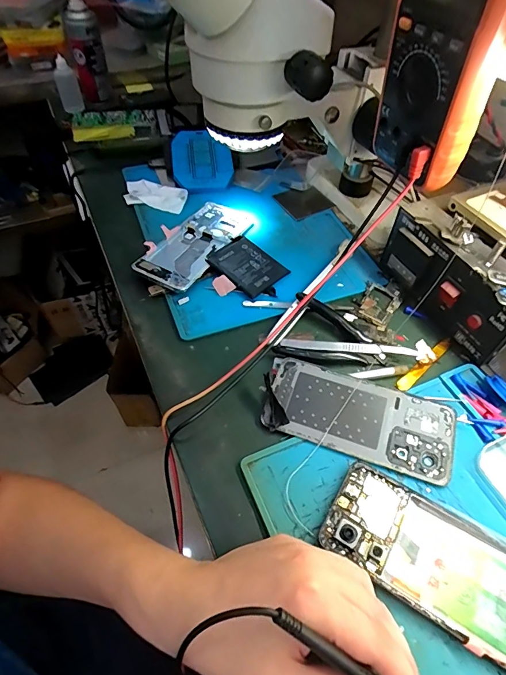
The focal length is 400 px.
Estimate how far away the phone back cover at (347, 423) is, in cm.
34.5
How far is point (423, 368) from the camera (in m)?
0.386
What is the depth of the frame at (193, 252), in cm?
48.4
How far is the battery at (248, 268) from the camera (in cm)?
45.7
